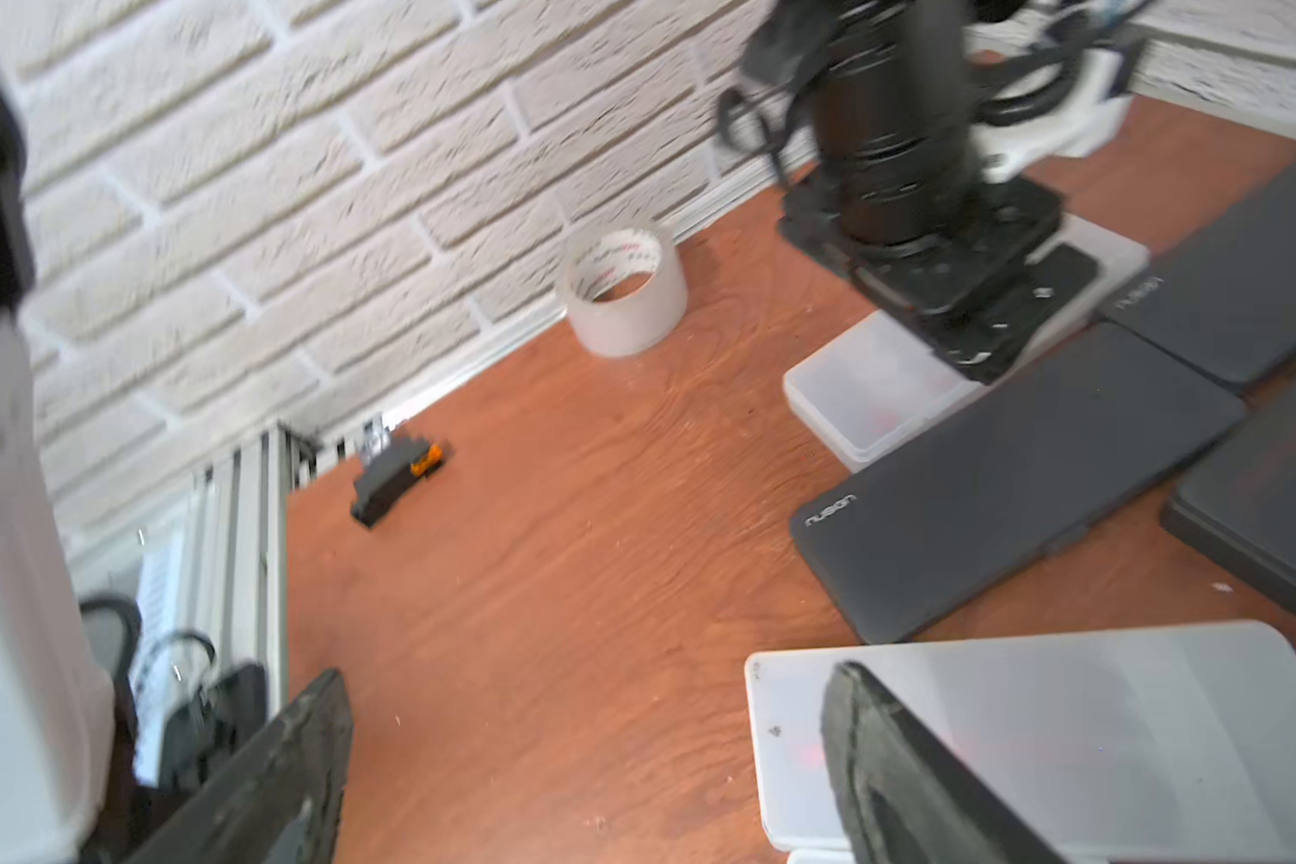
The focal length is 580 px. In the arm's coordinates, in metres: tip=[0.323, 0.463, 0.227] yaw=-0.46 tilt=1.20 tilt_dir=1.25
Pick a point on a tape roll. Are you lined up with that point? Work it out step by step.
Tape roll: pixel (618, 327)
Spot straight below the gripper: (763, 828)
Gap right in the image ≈ -0.055 m
Gap up in the image ≈ 0.284 m
Image right, in the arm's axes = (cos(yaw), sin(yaw)) = (cos(-0.46), sin(-0.46)) = (0.896, -0.444)
Image up, in the arm's axes = (-sin(yaw), cos(yaw)) = (0.444, 0.896)
Move = gap right * image right + gap up * image up = -0.055 * (0.896, -0.444) + 0.284 * (0.444, 0.896) = (0.077, 0.279) m
Goal = tip + move = (0.323, 0.463) + (0.077, 0.279) = (0.400, 0.742) m
Distance to move = sqrt(0.077^2 + 0.279^2) = 0.289 m
Lined up (within 0.02 m)? 0.289 >= 0.02, so no
